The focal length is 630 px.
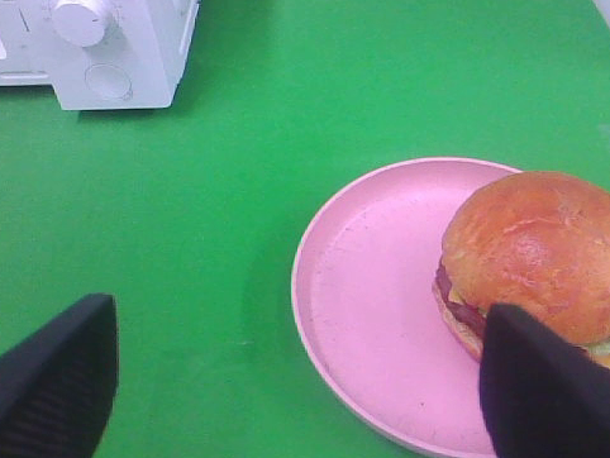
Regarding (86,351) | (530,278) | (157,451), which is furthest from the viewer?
(157,451)

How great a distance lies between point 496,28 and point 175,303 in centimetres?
39.0

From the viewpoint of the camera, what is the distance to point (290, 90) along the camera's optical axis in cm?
53.8

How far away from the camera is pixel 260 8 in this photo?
0.620 m

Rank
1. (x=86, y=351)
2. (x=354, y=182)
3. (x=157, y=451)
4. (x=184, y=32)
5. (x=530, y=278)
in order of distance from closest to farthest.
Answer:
(x=86, y=351) → (x=530, y=278) → (x=157, y=451) → (x=354, y=182) → (x=184, y=32)

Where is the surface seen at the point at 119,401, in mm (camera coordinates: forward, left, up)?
(372, 105, -98)

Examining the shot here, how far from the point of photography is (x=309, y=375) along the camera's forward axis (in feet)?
1.230

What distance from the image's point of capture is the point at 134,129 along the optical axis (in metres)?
0.517

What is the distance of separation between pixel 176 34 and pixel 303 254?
0.787 ft

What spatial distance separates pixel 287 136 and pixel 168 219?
118 mm

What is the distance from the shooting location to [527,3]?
0.602 metres

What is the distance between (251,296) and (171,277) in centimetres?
5.7

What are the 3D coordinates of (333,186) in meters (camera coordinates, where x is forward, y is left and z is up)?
(0.465, -0.021, 0.031)

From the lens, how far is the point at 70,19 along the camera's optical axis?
1.410 ft

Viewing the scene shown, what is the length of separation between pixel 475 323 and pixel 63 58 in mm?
353

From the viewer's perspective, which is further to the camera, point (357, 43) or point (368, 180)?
point (357, 43)

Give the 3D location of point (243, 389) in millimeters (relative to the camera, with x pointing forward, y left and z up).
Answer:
(372, 35, -91)

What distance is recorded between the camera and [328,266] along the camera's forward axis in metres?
0.413

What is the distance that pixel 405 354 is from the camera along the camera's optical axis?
0.376 m

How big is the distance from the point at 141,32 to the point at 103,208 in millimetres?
132

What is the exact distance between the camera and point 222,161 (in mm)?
488

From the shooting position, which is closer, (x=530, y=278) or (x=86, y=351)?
(x=86, y=351)

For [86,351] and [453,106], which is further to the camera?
[453,106]
